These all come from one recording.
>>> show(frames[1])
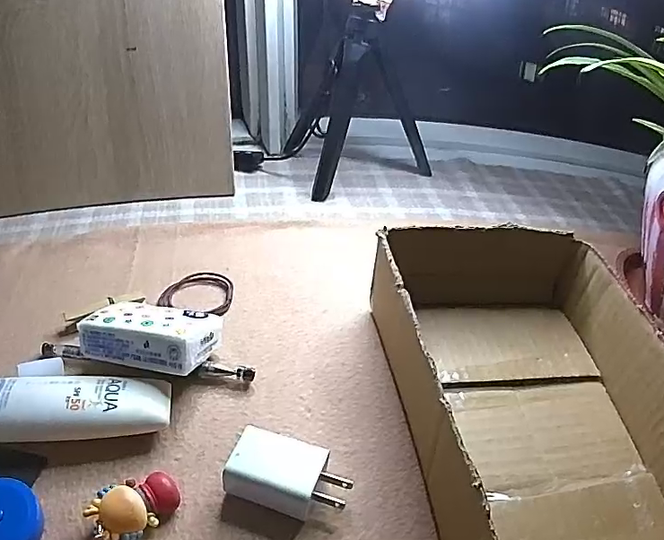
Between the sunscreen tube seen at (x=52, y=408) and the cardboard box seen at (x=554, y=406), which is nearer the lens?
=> It looks like the sunscreen tube is nearer.
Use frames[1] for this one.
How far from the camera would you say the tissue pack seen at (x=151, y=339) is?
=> 30.0 centimeters from the camera.
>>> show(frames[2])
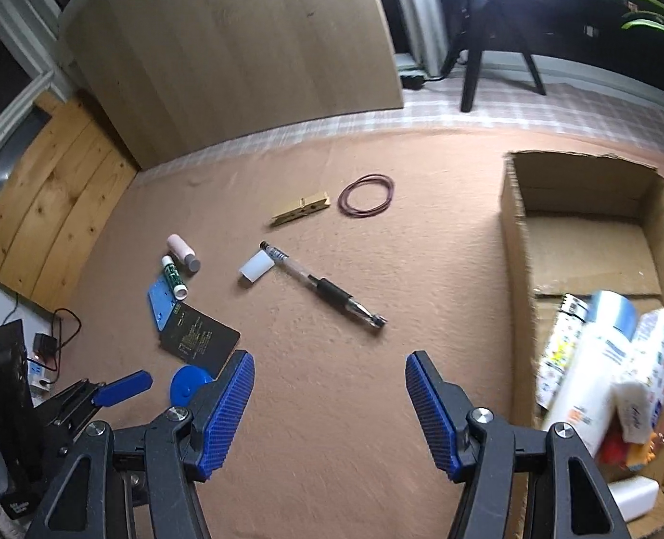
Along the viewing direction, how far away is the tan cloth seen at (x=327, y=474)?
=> The depth is 17.2 centimeters.
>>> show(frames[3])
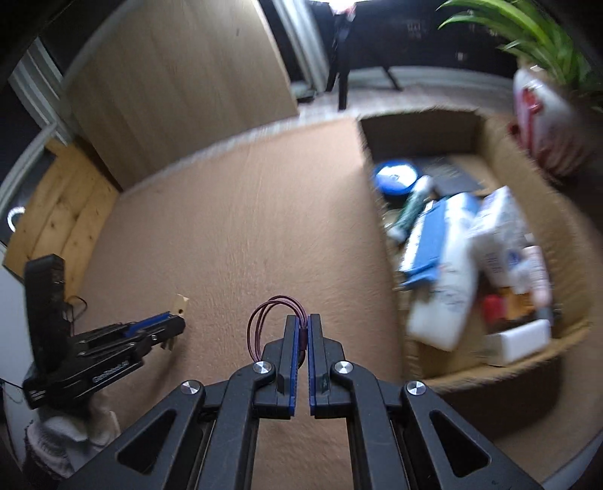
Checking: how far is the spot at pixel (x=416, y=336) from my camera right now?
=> Close to 12.6 centimeters.
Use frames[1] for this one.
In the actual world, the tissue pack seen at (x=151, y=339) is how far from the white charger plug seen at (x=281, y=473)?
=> It's about 10.8 centimeters.
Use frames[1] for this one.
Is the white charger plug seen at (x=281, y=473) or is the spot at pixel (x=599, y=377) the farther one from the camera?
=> That would be the spot at pixel (x=599, y=377).
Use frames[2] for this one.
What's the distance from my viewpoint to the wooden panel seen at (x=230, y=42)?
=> It's about 30.0 centimeters away.
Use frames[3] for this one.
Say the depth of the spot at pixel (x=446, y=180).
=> I'd estimate 18.9 centimeters.
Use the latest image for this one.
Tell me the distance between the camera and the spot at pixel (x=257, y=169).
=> It's roughly 31.2 centimeters from the lens.
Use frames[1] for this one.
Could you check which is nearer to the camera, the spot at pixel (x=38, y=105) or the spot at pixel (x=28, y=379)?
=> The spot at pixel (x=28, y=379) sits closer.
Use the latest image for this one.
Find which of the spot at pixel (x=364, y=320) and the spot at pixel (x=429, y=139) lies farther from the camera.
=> The spot at pixel (x=429, y=139) lies farther out.
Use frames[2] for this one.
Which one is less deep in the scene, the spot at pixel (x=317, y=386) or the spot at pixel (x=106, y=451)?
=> The nearer one is the spot at pixel (x=106, y=451).
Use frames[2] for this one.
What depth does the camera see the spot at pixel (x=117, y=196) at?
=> That's 51.6 centimeters.
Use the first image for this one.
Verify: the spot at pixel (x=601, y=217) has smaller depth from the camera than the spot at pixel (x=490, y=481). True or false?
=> false
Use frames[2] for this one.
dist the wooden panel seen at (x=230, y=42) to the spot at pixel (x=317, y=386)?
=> approx 42.9 centimeters
